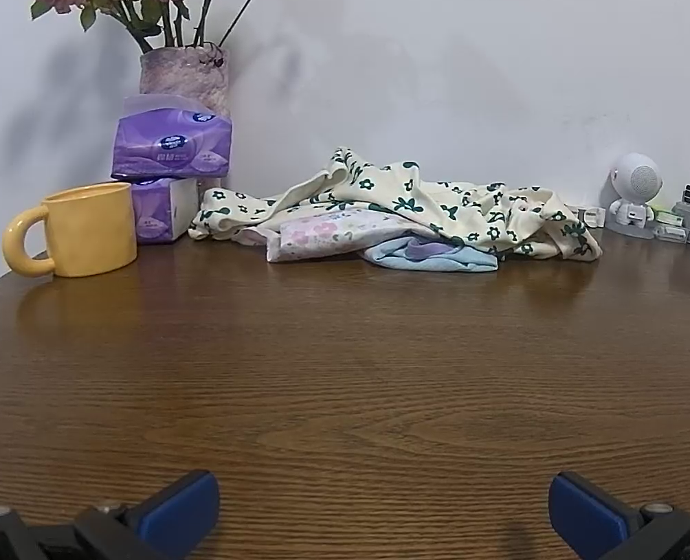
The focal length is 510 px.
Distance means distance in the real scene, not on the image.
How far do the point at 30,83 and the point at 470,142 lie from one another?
750mm

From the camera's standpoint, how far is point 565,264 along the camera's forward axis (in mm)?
512

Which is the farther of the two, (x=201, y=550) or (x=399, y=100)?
(x=399, y=100)

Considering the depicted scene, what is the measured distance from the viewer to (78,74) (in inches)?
28.50

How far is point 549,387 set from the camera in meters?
0.259

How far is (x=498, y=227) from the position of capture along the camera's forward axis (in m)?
0.477

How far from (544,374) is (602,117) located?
0.637 meters

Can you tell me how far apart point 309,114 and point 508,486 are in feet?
2.189

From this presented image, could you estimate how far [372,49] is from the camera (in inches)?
28.30

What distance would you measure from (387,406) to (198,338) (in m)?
0.139

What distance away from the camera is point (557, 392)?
10.04 inches

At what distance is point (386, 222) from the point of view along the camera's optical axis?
18.68 inches

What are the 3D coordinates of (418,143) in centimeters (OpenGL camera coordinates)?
(10.8, 21.1, -75.9)

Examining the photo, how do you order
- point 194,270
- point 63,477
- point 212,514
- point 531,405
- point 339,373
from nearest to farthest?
point 212,514
point 63,477
point 531,405
point 339,373
point 194,270

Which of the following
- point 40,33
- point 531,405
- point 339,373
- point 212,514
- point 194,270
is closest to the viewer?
point 212,514

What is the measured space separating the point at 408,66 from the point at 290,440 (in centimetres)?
65.5

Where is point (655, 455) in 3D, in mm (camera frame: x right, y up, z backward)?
(145, -78, -197)

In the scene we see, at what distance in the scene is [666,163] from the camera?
2.450 feet

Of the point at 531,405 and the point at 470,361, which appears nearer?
the point at 531,405

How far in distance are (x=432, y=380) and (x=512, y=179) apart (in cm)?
58.7

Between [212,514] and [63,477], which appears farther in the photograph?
[63,477]

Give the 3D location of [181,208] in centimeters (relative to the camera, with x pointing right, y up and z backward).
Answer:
(-19.0, 8.7, -57.4)

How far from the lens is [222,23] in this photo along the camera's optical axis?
706mm
